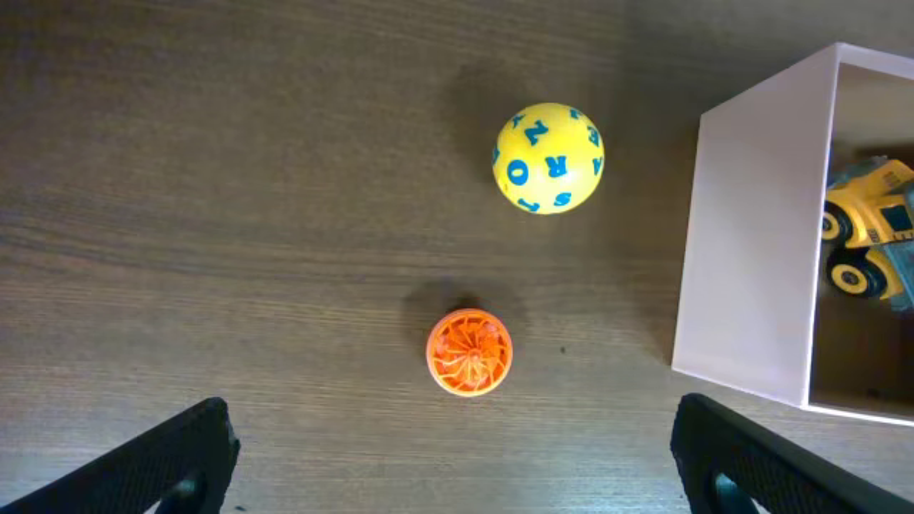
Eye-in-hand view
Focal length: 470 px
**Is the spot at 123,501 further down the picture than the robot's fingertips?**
yes

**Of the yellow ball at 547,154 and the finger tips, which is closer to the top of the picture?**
the yellow ball at 547,154

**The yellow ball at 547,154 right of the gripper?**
yes

